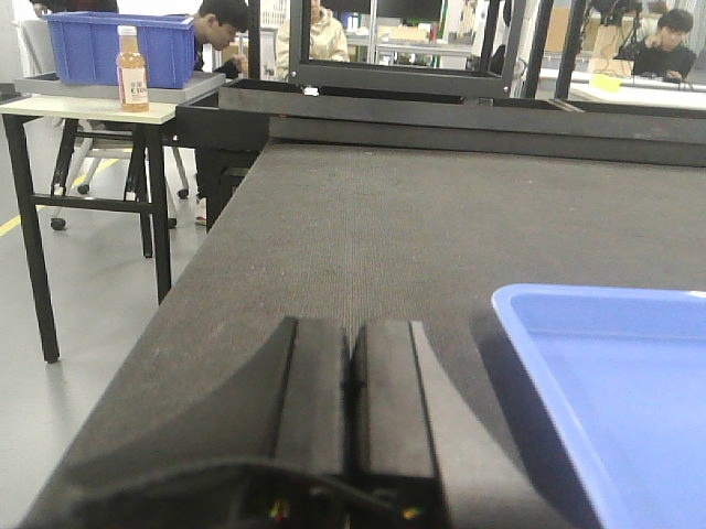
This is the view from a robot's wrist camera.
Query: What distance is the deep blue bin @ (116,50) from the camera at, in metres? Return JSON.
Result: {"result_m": 1.31}
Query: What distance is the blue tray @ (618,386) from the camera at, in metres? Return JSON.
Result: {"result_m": 0.37}
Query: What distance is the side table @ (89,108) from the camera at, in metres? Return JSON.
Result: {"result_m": 1.29}
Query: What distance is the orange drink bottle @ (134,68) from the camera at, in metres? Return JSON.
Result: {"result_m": 1.24}
